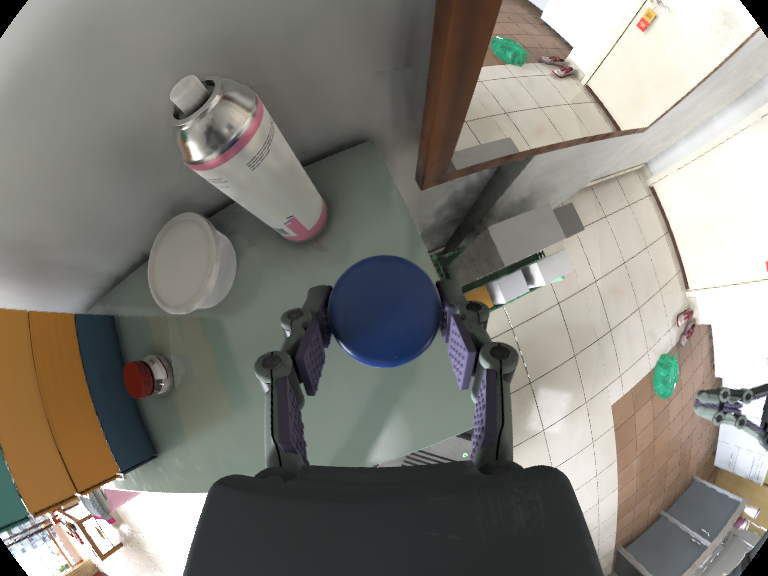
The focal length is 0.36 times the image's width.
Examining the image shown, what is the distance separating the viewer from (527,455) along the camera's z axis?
3.715ft

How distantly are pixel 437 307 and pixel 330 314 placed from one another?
0.166ft

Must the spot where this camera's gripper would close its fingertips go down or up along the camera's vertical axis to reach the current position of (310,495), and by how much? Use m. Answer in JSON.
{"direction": "down", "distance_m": 0.024}

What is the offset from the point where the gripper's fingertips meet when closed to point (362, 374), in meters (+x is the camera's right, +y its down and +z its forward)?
(-0.021, 0.068, 0.114)

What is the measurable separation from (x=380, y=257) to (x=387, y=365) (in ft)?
0.17

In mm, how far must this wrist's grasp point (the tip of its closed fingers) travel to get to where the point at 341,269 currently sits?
135

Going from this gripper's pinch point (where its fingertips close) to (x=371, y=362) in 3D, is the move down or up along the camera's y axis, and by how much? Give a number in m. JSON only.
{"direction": "down", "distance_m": 0.021}

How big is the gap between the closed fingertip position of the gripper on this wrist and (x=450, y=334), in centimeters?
3.5

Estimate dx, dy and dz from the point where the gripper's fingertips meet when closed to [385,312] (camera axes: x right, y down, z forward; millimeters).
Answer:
(0, -3, -12)

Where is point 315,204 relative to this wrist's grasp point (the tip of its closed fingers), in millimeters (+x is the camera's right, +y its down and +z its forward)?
(-60, -87, 90)

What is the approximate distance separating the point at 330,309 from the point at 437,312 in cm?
5.0

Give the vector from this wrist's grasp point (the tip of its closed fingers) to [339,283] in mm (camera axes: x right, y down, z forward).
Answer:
(-21, -16, -11)

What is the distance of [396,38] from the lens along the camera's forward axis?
0.516 feet

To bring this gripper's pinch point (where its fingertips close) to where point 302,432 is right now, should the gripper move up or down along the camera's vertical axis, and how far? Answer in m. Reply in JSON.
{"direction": "down", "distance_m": 0.036}

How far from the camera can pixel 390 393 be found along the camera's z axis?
25.0 centimetres

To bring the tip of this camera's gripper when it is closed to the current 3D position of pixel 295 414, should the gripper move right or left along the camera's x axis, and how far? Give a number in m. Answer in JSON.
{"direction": "left", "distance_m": 0.030}

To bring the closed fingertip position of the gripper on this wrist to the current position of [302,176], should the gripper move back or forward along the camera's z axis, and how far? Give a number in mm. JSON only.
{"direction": "forward", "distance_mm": 50}

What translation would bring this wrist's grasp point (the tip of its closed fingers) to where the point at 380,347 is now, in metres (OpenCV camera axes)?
(-0.002, 0.013, -0.013)

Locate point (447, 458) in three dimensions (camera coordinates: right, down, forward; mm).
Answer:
(250, 671, 924)

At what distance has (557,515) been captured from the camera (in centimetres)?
3.0
